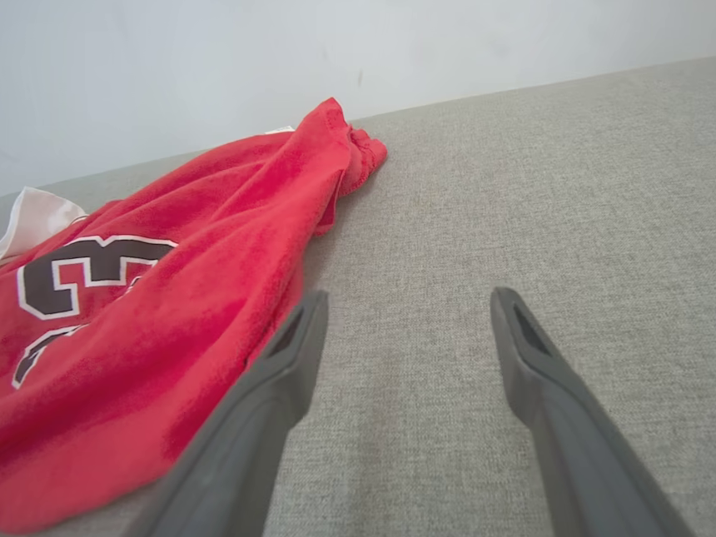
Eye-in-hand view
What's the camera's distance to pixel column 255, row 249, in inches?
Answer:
That's 7.5 in.
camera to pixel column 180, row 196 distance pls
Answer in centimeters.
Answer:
27.5 cm from the camera.
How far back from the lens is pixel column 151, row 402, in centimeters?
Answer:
Approximately 16.0 cm.
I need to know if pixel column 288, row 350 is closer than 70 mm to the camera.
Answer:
no
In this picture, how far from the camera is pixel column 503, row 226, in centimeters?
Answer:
19.4 cm, roughly.
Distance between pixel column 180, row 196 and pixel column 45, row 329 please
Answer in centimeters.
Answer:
They're about 10.2 cm apart.
